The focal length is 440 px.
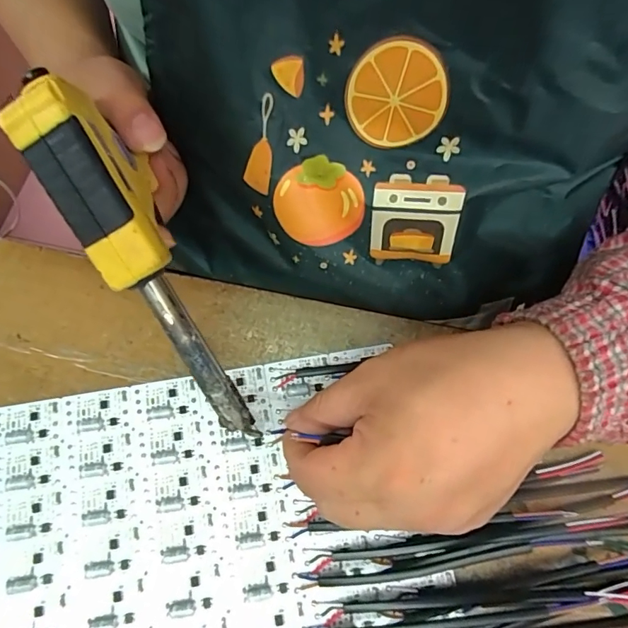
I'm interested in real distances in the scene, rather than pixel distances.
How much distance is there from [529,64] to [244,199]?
5.59 inches

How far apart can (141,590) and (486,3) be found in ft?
0.99

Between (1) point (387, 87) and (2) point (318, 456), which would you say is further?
(1) point (387, 87)

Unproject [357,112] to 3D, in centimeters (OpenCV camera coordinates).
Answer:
(1.9, -9.5, 23.0)

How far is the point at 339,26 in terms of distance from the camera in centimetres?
21.0

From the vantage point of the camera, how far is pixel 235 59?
219 millimetres

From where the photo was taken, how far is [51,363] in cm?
25.0

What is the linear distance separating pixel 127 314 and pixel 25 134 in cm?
12.1

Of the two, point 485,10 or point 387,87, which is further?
point 387,87

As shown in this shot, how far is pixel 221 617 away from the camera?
209 millimetres

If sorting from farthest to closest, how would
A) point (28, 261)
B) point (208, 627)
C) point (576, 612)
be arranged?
point (28, 261), point (576, 612), point (208, 627)

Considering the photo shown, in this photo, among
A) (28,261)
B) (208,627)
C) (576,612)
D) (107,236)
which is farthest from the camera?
(28,261)

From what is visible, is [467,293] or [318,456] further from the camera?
[467,293]

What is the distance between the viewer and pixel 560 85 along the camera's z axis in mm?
200

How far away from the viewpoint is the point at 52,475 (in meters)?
0.23

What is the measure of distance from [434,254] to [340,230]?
5.3 centimetres

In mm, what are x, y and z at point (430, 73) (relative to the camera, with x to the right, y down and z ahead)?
(47, -101, 210)

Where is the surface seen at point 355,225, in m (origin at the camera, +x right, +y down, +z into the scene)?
(0.021, -0.047, 0.257)

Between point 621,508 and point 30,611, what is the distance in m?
0.32

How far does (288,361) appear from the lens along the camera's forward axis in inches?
10.58

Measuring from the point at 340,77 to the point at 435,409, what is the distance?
0.518 ft

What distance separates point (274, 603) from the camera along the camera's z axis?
21.6 cm

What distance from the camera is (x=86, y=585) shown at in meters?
0.20
